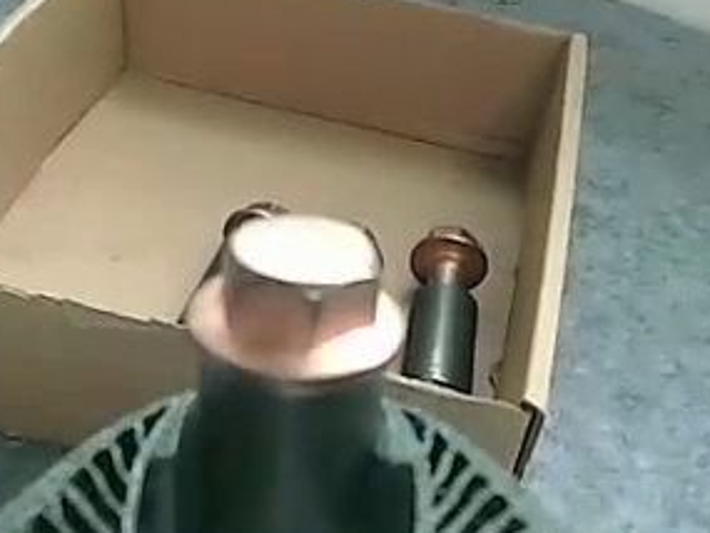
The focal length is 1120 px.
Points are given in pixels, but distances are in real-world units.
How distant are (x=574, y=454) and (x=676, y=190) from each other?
124mm

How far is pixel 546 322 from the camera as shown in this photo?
0.23m

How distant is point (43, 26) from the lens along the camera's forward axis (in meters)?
0.30

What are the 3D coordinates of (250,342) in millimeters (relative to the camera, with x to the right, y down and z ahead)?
(-10, 7, 105)

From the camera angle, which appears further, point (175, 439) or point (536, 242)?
point (536, 242)

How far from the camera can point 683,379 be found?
11.79 inches

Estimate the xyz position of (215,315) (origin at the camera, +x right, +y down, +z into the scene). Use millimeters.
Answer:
(-13, 5, 108)

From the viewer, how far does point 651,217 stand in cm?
35.1

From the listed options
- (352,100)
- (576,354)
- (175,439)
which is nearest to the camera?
(175,439)

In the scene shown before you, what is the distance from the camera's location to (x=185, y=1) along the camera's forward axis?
0.35 metres

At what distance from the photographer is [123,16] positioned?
0.36m

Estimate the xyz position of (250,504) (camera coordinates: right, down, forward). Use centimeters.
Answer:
(-1.0, 2.3, 11.1)

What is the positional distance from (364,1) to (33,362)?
15.7cm

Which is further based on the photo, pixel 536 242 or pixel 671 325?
pixel 671 325

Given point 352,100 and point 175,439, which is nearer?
point 175,439

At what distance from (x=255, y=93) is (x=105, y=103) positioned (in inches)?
1.89

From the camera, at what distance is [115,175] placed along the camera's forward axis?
0.33 metres

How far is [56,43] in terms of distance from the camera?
31.6 cm

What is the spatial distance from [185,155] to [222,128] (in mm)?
19

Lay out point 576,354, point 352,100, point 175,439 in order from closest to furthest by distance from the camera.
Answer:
point 175,439 → point 576,354 → point 352,100

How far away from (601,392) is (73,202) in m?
0.15

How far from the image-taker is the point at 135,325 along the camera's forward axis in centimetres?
22.2

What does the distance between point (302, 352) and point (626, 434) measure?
19.5 cm
